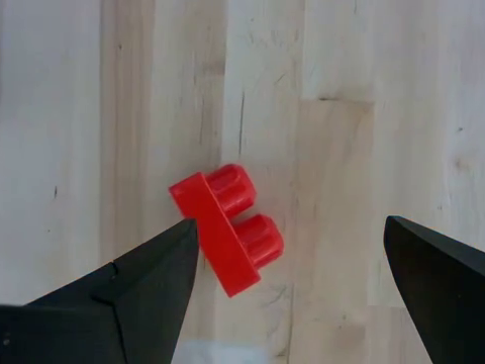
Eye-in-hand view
alignment offset from the gripper axis to the red block at [241, 246] ... Left: 0.023 m, down: 0.032 m.
